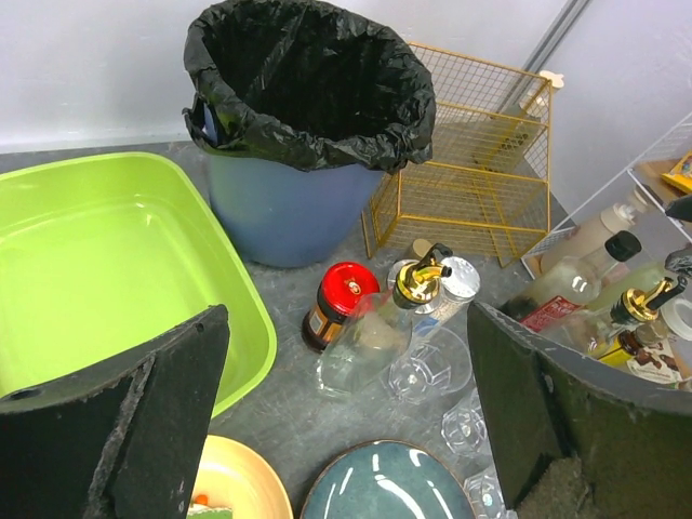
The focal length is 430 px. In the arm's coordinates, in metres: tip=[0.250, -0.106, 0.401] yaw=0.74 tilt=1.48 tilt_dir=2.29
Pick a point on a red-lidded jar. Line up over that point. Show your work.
Red-lidded jar: pixel (347, 281)
Spot straight below the gripper: (254, 475)
Gap right in the image ≈ 0.070 m
Gap up in the image ≈ 0.182 m
Image right, in the arm's axes = (cos(yaw), sin(yaw)) = (cos(0.74), sin(0.74)) = (0.738, 0.674)
Image up, in the arm's axes = (-sin(yaw), cos(yaw)) = (-0.674, 0.738)
Move = gap right · image right + gap up · image up = 0.070 · (0.738, 0.674) + 0.182 · (-0.674, 0.738) = (-0.071, 0.181) m
New position = tip + move = (0.250, -0.106) + (-0.071, 0.181) = (0.179, 0.075) m
Distance to move = √((-0.071)² + 0.181²) = 0.194 m
Lined up before the move (within 0.02 m)? 0.194 ≥ 0.02, so no
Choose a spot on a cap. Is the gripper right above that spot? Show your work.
Cap: pixel (623, 245)
Spot straight below the gripper: (254, 475)
Gap right in the image ≈ 0.359 m
Gap up in the image ≈ 0.210 m
Image right, in the arm's axes = (cos(yaw), sin(yaw)) = (cos(0.74), sin(0.74)) = (0.738, 0.674)
Image up, in the arm's axes = (-sin(yaw), cos(yaw)) = (-0.674, 0.738)
Move = gap right · image right + gap up · image up = 0.359 · (0.738, 0.674) + 0.210 · (-0.674, 0.738) = (0.123, 0.397) m
New position = tip + move = (0.250, -0.106) + (0.123, 0.397) = (0.373, 0.291) m
Distance to move = √(0.123² + 0.397²) = 0.416 m
Lined up (within 0.02 m)? 0.416 ≥ 0.02, so no
